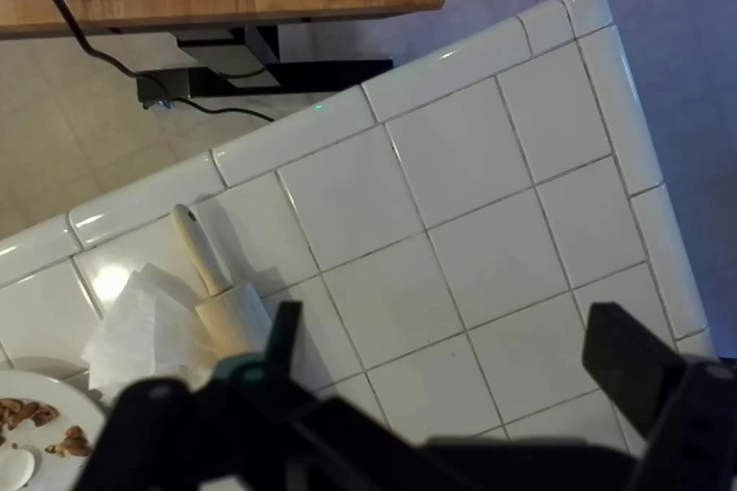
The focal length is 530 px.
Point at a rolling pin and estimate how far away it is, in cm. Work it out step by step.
Position in the image: (232, 313)
Edge pixels: (185, 206), (249, 352)
Apparent size = √((249 - 185)² + (352 - 206)²) = 159 px
Real size ≈ 14.7 cm
Distance = focal length · real size / apparent size = 530 · 14.7 / 159 = 49.0 cm
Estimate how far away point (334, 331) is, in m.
0.544
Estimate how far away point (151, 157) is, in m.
1.356
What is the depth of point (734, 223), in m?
1.361
